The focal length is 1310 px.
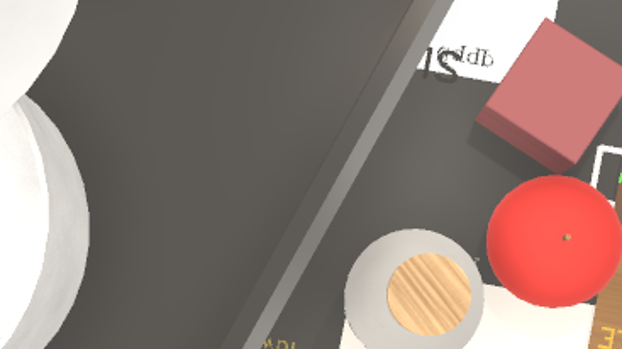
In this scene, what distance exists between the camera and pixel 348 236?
711mm

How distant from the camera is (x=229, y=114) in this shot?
0.716 meters

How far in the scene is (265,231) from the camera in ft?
2.326

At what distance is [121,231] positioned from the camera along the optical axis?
71.1 cm

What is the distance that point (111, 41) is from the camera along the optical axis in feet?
2.368

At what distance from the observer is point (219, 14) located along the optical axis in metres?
0.722
